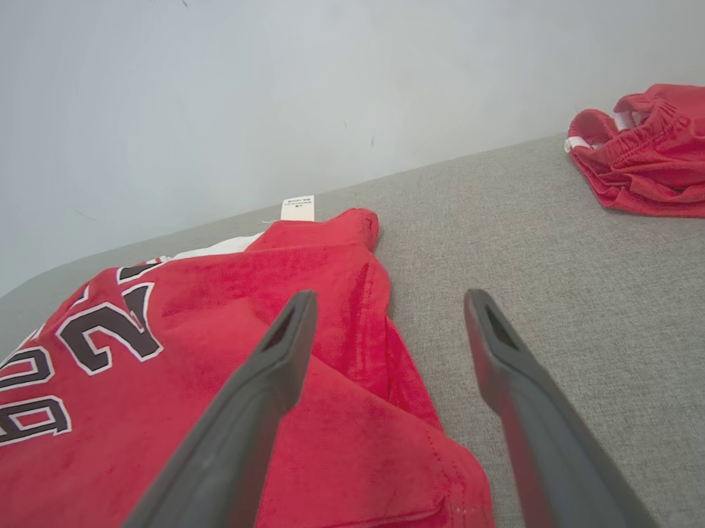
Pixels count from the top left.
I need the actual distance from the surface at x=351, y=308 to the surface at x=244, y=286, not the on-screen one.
6.7 cm

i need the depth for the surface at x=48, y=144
65.4 cm

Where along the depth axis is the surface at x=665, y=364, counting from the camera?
14.6 cm

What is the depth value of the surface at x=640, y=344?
15.6 cm

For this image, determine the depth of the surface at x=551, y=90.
47.8 cm

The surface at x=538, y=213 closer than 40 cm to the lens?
yep

